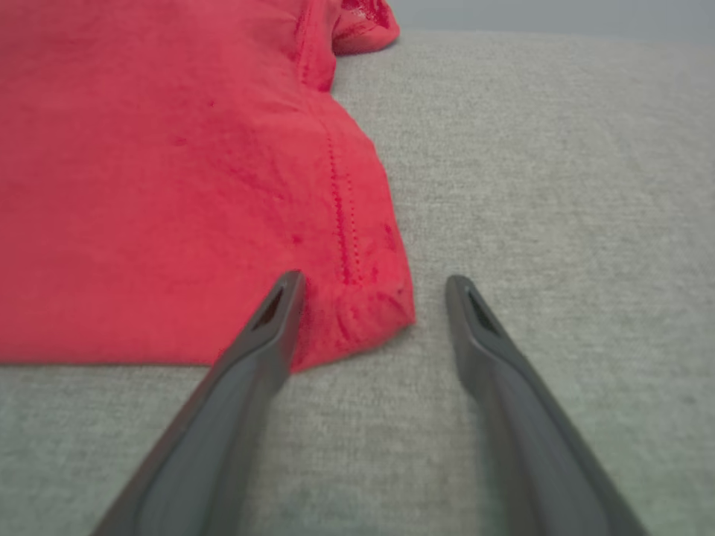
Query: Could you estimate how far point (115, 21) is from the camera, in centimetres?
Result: It's roughly 13.8 centimetres from the lens.
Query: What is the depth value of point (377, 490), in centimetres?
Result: I'd estimate 7.2 centimetres.
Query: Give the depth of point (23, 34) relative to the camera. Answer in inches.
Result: Roughly 5.1 inches.
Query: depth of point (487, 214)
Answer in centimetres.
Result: About 11.4 centimetres.
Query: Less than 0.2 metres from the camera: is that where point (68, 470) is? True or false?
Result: True.
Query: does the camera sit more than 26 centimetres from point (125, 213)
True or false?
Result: False.
